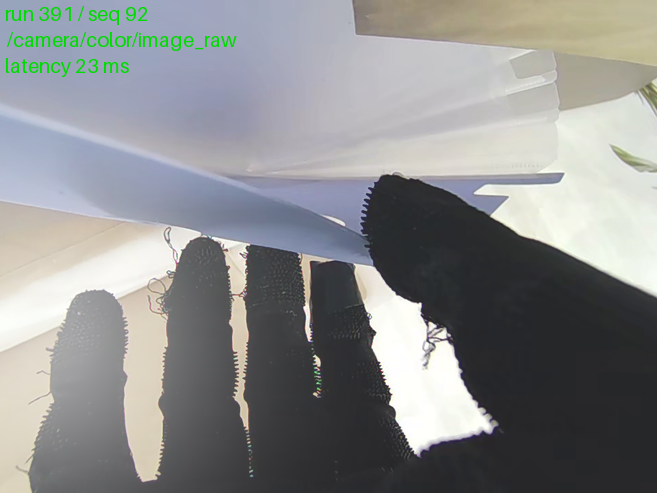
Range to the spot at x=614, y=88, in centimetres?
Approximately 64.4 centimetres.
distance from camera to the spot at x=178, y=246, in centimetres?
About 39.8 centimetres from the camera.
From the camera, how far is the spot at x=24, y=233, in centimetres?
The camera is 35.9 centimetres from the spot at x=24, y=233.
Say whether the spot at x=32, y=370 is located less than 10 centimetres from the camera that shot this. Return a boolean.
False
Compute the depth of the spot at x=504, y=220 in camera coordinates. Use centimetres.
About 53.4 centimetres.
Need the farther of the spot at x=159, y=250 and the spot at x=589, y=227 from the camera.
The spot at x=589, y=227 sits farther back.
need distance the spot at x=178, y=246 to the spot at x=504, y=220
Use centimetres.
Just about 42.3 centimetres.
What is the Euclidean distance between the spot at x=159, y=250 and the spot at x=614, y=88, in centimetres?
Looks like 73.0 centimetres.
